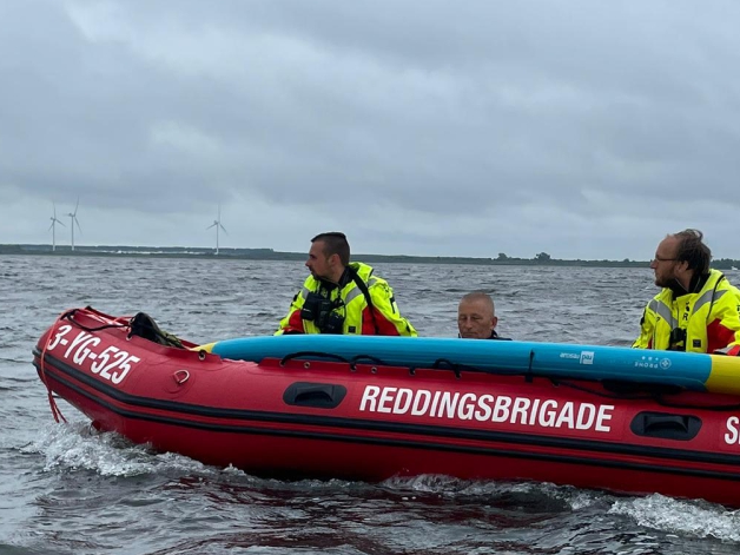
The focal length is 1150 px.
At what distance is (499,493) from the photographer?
5.33 m

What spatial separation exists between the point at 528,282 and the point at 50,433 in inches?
1714

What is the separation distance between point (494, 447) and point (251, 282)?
36170 millimetres

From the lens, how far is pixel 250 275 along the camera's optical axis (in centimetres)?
5375

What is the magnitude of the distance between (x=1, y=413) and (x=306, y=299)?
113 inches

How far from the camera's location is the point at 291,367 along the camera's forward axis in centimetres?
600

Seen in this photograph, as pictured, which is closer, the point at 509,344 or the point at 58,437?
the point at 509,344

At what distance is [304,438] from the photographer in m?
5.71

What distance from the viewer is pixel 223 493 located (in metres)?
5.51

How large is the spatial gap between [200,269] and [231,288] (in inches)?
1244

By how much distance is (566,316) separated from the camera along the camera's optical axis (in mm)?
20681

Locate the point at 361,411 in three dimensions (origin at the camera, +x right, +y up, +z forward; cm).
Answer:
(-4, -66, 560)

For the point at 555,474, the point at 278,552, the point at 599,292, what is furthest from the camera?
the point at 599,292

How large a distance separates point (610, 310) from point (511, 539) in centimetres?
1986

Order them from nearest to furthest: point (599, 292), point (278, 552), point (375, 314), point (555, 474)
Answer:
point (278, 552) → point (555, 474) → point (375, 314) → point (599, 292)

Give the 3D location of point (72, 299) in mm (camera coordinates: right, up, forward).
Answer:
(-6253, -479, 24650)

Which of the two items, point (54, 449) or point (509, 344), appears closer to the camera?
point (509, 344)

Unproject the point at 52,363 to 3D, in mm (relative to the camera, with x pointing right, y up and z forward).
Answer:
(-1885, -514, 6961)

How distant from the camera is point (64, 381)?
685 centimetres

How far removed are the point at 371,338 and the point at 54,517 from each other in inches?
68.4

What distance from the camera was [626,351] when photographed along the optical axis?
5.20 meters

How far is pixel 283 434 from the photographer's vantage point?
575cm

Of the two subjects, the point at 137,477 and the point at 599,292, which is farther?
the point at 599,292
